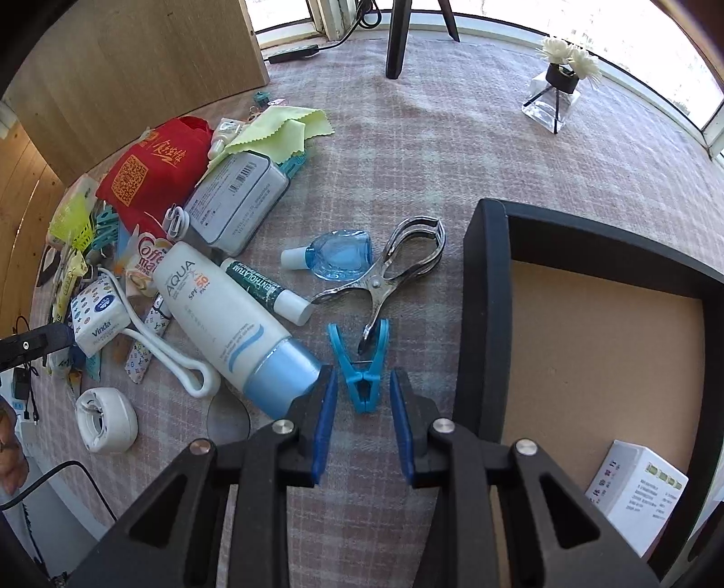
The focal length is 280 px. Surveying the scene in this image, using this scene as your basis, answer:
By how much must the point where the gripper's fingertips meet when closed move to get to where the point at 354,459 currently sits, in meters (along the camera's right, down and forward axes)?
(-0.006, 0.056, 0.017)

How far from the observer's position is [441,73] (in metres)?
0.21

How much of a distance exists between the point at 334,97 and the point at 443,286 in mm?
209

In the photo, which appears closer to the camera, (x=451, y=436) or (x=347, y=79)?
(x=451, y=436)

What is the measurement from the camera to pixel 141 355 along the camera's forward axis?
16.9cm

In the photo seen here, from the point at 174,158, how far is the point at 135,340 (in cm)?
15.6

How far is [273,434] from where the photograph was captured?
7.4 cm

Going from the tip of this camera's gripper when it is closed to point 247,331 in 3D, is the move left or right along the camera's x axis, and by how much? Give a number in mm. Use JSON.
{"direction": "left", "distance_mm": 63}

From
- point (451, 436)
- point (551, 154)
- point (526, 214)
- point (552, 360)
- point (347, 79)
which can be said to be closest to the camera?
point (451, 436)

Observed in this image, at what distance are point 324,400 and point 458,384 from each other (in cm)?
8.4

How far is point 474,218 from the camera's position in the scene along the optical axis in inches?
5.34

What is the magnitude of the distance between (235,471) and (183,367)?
0.12m

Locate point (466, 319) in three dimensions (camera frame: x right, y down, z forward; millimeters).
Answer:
(58, 10, 147)

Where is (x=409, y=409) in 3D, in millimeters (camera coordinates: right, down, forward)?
(16, 37, 91)

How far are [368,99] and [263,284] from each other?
19.5 cm

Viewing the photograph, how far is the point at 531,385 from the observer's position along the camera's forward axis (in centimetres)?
14.1

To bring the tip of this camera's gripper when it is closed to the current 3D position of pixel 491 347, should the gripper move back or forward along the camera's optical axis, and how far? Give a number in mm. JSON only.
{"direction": "back", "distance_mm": 23}

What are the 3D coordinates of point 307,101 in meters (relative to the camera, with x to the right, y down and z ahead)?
(-0.054, -0.196, 0.217)

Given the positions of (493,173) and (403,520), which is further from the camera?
(493,173)

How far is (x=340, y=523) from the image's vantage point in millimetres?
136

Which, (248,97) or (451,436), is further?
(248,97)

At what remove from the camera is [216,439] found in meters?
0.15

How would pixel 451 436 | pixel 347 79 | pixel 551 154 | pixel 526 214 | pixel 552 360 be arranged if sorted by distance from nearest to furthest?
pixel 451 436 → pixel 526 214 → pixel 552 360 → pixel 551 154 → pixel 347 79

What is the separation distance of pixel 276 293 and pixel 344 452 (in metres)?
0.10

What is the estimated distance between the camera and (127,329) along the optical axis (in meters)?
0.17

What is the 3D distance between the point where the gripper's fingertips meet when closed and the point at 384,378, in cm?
2.9

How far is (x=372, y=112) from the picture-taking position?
0.667 ft
